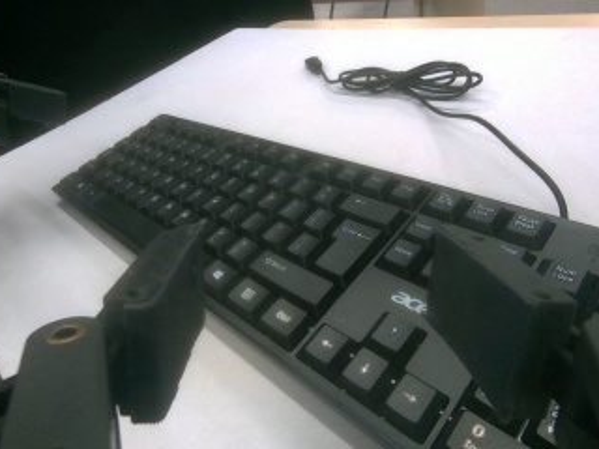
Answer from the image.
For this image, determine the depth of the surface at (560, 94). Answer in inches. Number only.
11.8
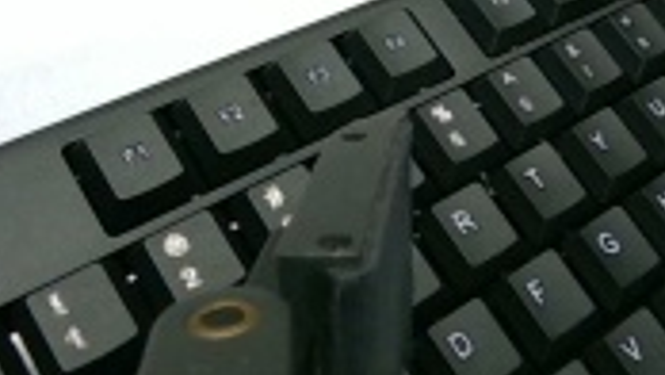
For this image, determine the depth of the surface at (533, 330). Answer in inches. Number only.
5.9
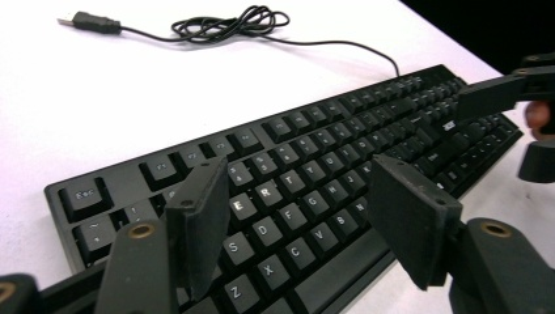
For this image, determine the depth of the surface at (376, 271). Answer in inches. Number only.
6.6
